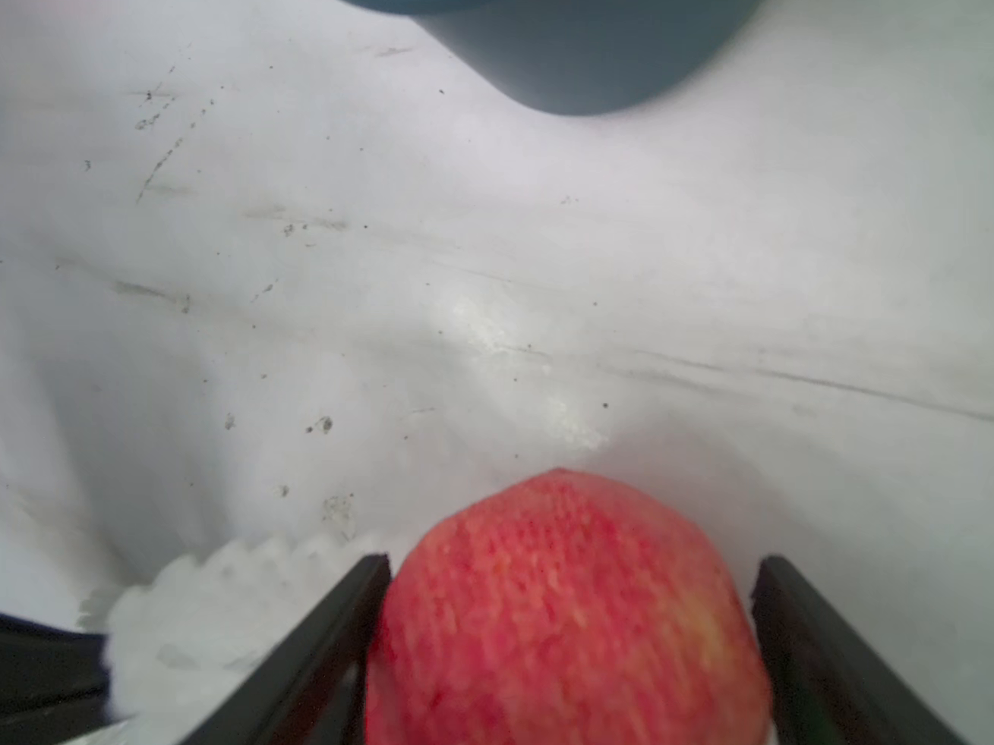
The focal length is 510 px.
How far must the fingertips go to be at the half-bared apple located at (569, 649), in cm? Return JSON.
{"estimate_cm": 2.6}
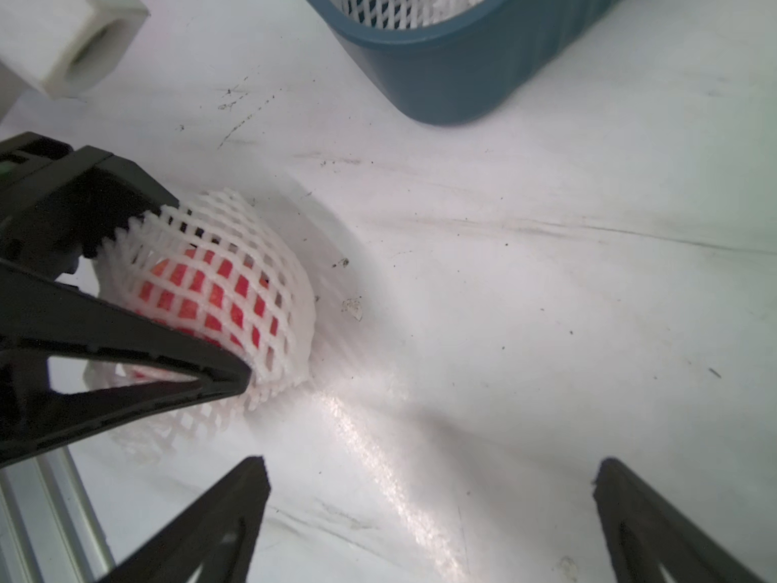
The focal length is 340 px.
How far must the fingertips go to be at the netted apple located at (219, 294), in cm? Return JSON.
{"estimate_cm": 9.9}
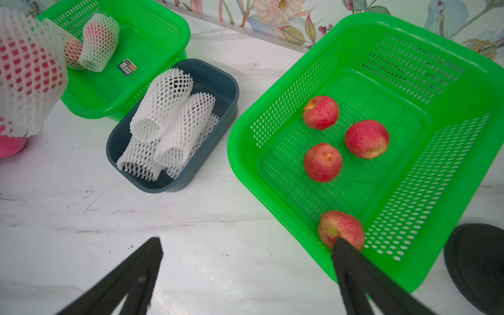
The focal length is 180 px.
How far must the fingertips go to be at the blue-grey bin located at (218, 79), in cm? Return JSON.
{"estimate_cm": 33.4}
